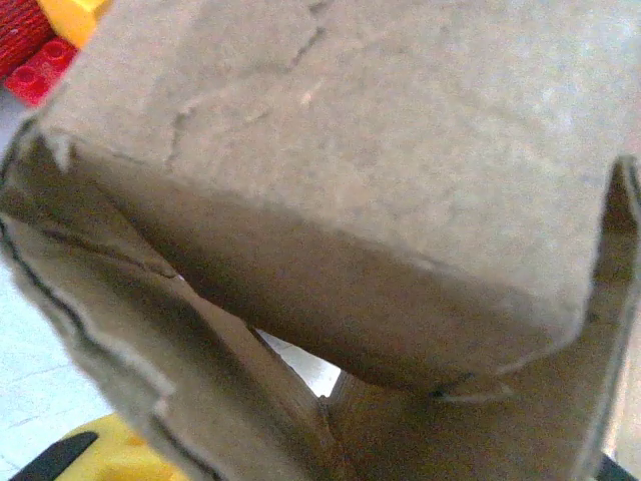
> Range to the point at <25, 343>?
16.2 cm
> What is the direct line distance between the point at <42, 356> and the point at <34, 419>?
2.5 cm
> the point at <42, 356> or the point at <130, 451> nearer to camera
the point at <130, 451>
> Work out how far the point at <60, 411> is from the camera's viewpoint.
16.0 cm
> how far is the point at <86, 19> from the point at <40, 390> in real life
14.7 cm
